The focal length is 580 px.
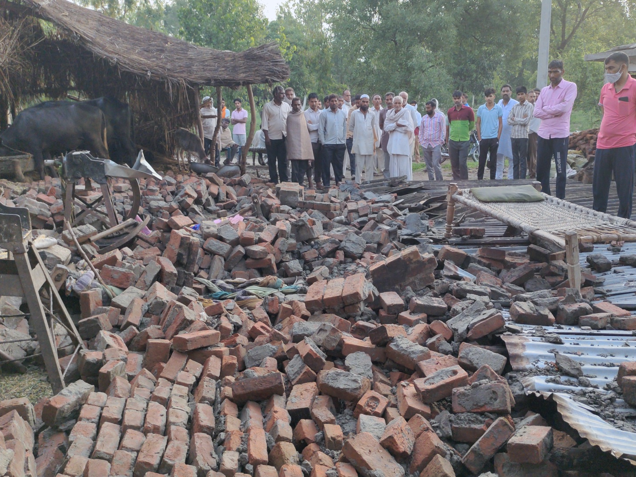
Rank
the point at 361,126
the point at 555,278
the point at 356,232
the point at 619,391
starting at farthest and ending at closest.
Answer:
the point at 361,126 → the point at 356,232 → the point at 555,278 → the point at 619,391

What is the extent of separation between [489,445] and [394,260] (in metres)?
2.08

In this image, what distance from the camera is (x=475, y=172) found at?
14.4m

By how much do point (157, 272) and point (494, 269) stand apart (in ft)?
9.82

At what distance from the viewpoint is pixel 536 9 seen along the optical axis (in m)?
21.6

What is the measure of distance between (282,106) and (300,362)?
7.97 meters

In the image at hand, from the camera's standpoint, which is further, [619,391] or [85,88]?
[85,88]

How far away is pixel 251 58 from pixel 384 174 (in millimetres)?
3641

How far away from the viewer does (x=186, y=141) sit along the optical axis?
41.9 feet

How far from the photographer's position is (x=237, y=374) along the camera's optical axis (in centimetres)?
352

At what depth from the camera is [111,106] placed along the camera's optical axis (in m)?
12.3

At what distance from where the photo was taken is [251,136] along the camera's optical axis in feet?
38.6

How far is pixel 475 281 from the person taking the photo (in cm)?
474

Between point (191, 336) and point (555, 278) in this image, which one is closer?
point (191, 336)

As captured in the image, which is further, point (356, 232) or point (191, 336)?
point (356, 232)

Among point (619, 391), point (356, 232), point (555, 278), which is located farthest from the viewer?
point (356, 232)

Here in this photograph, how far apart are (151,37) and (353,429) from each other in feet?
40.3

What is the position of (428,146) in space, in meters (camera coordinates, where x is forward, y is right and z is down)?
(10.83, 2.09, -1.73)

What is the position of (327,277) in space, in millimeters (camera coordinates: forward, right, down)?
(5298, 86, 356)

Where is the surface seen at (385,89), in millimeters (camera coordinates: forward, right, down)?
(21211, 2498, -5457)

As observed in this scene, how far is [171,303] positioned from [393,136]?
7.25 metres

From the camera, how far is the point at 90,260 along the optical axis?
17.7 ft

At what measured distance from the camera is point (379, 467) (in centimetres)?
247
